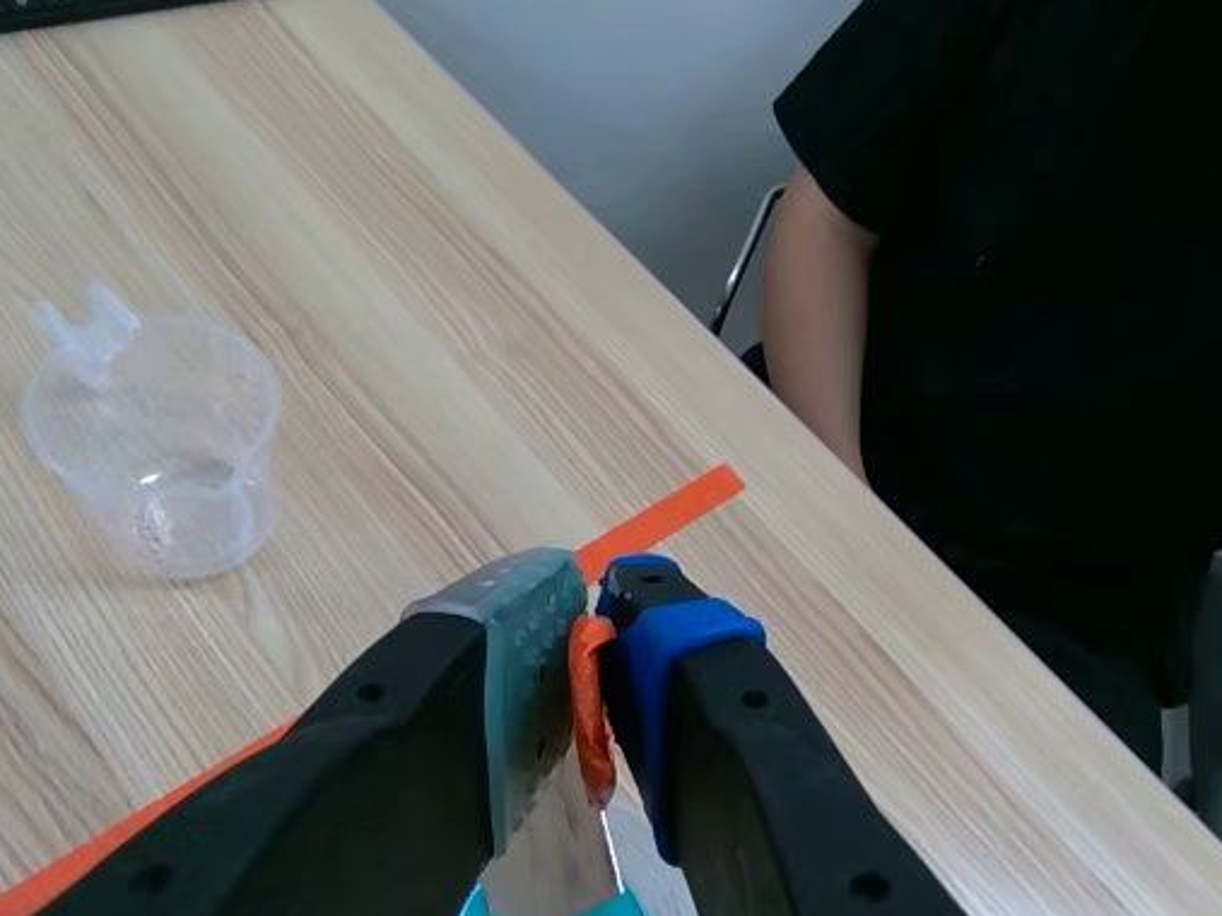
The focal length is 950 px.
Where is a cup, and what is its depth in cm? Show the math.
Position in the image: (150, 413)
Opposite edges: (140, 570), (156, 318)
Apparent size = √((156 − 140)² + (570 − 318)²) = 253 px
Actual size ≈ 11.0 cm
Depth = focal length × actual size / apparent size = 950 × 11.0 / 253 = 41.3 cm
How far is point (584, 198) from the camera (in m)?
0.967
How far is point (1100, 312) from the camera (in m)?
0.616
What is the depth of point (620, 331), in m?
0.573
